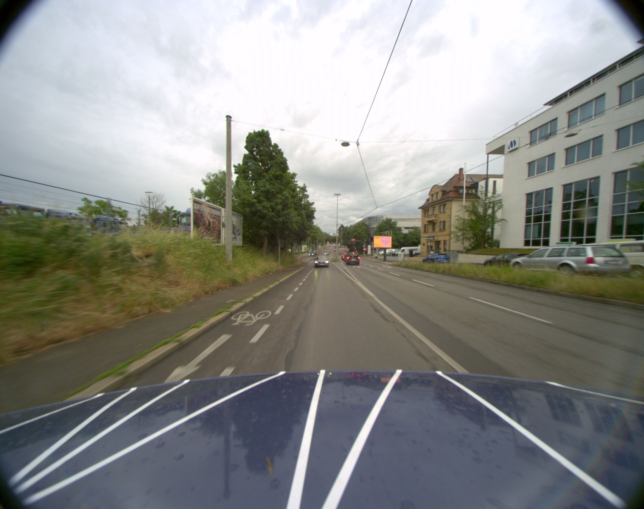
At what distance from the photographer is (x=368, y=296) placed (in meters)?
9.03

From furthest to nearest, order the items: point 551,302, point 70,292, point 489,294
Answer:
1. point 489,294
2. point 551,302
3. point 70,292

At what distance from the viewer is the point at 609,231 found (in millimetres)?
18550

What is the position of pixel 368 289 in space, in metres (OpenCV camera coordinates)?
(2.19, 1.57, 10.85)

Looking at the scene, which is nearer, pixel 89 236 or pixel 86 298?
pixel 86 298

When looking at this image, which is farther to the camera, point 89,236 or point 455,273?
point 455,273

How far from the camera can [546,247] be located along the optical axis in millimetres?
23224

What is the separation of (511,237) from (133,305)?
115 ft

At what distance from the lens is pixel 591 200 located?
1972 cm

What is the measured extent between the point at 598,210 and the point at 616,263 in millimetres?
15953

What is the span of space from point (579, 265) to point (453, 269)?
7.71m

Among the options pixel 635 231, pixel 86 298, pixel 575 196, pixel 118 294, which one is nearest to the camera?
pixel 86 298

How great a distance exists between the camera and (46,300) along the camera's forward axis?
4011 mm

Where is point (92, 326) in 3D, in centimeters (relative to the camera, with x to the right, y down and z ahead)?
(-446, 133, 437)

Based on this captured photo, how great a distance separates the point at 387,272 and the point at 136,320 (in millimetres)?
19309

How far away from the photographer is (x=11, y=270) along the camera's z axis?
4295 mm

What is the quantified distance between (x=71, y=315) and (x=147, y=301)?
4.90 ft

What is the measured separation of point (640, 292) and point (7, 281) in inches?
601

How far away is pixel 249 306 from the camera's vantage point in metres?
7.55

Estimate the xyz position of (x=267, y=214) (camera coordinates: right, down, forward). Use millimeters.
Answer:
(-4736, -3652, 19347)

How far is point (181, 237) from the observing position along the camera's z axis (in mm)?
11875

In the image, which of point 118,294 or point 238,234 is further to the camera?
point 238,234

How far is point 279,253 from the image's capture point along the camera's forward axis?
30.2 meters
